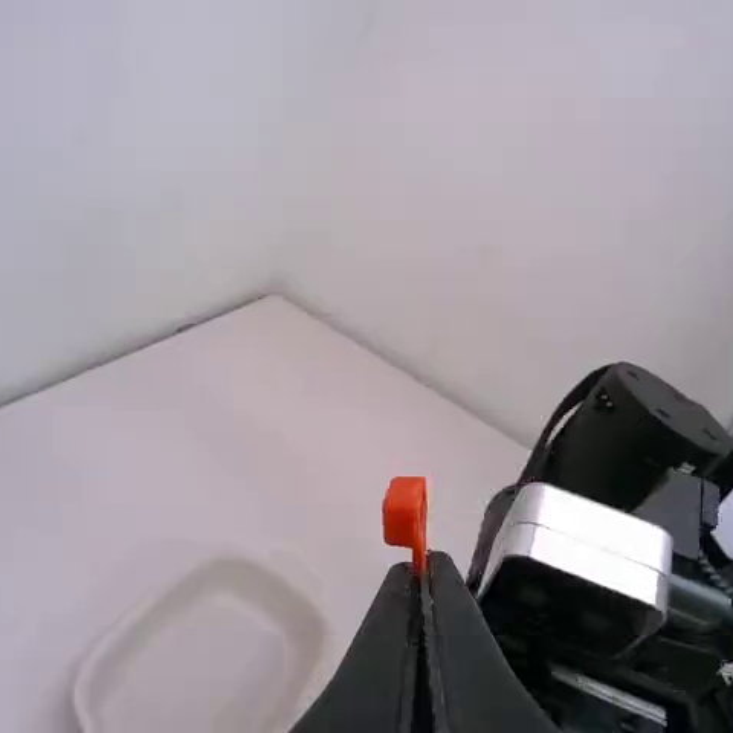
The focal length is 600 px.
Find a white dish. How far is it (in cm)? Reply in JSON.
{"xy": [216, 655], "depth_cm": 48.4}
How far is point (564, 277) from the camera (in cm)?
92.8
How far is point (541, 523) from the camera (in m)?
0.149
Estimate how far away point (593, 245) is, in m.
0.898
